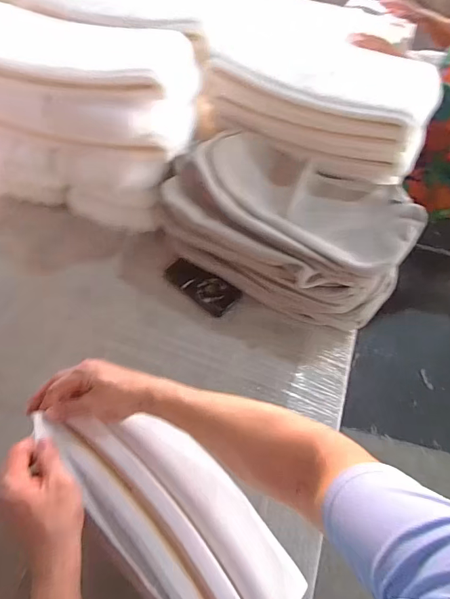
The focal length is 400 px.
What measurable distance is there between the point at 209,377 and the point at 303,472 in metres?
0.379

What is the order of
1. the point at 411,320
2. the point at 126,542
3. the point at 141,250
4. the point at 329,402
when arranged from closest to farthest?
the point at 126,542
the point at 329,402
the point at 141,250
the point at 411,320

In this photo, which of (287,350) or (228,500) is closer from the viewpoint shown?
(228,500)

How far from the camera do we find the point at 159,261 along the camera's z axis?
901mm

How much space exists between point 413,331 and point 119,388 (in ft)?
4.676

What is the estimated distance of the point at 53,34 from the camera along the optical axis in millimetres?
770

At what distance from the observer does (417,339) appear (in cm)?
159.2

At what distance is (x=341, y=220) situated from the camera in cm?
80.2

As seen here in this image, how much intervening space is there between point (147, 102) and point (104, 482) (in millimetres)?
639

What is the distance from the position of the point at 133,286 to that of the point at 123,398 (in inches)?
16.94

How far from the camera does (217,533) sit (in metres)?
0.490

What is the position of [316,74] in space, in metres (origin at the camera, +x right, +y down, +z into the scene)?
(0.221, -0.544, 0.978)

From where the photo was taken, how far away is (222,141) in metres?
0.863

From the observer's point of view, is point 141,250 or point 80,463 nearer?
point 80,463

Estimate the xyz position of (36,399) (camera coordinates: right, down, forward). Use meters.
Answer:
(-0.239, 0.128, 0.502)

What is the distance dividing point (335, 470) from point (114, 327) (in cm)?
57.1

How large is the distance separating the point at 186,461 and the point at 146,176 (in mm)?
561

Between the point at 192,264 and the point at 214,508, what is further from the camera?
the point at 192,264

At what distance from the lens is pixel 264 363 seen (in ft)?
2.572

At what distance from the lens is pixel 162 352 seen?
795mm

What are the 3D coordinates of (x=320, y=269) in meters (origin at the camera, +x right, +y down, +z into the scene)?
(0.172, -0.053, 0.717)

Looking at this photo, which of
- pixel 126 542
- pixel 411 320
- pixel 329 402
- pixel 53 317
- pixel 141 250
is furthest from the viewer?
pixel 411 320

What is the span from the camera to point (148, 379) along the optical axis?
498 millimetres
